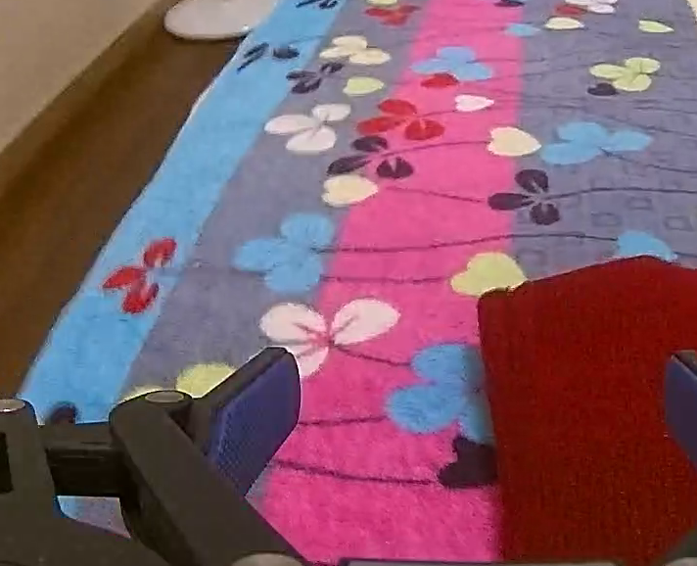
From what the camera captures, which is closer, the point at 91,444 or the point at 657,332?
the point at 91,444

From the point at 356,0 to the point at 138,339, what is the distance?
52.4 cm

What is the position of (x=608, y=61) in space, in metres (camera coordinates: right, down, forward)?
(0.240, -0.206, 0.628)

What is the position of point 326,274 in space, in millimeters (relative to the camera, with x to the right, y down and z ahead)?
(-13, -5, 428)

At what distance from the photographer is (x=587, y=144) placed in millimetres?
522

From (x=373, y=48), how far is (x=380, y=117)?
142mm

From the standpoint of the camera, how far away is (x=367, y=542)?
296mm

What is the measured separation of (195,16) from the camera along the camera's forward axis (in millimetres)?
1917

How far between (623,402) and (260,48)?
1.765 feet

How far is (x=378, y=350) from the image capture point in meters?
0.381

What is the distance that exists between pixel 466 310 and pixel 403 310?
34mm

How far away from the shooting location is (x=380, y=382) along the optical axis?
363 mm

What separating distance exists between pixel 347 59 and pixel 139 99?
113.9cm

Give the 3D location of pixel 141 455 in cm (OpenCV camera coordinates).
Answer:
(-2.7, 2.2, 8.8)

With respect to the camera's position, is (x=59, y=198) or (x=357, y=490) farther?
(x=59, y=198)

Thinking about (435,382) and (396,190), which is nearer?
(435,382)

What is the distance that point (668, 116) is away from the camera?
0.547m

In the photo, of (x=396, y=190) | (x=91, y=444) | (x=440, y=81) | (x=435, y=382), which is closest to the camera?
(x=91, y=444)

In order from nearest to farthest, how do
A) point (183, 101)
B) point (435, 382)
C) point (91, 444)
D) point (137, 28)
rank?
point (91, 444) < point (435, 382) < point (183, 101) < point (137, 28)

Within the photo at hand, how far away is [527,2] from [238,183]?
44.1cm

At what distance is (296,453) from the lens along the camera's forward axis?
33.5cm

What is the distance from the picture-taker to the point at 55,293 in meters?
1.191

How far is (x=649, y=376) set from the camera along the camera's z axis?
0.311m
